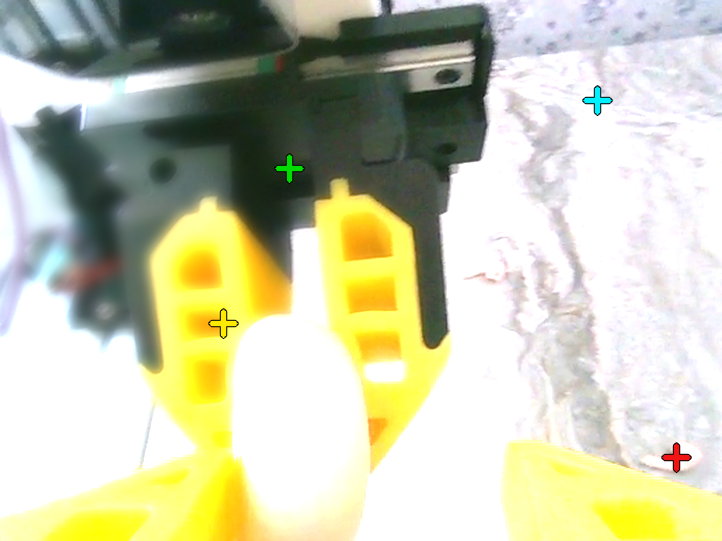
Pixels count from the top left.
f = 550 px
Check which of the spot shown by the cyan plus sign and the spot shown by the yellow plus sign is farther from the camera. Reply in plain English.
I'd go with the spot shown by the cyan plus sign.

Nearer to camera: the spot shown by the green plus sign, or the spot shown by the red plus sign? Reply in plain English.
the spot shown by the green plus sign

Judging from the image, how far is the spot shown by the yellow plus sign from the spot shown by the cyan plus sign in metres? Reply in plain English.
They're about 0.583m apart.

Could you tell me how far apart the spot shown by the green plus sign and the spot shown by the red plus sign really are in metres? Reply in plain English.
Looks like 0.306m.

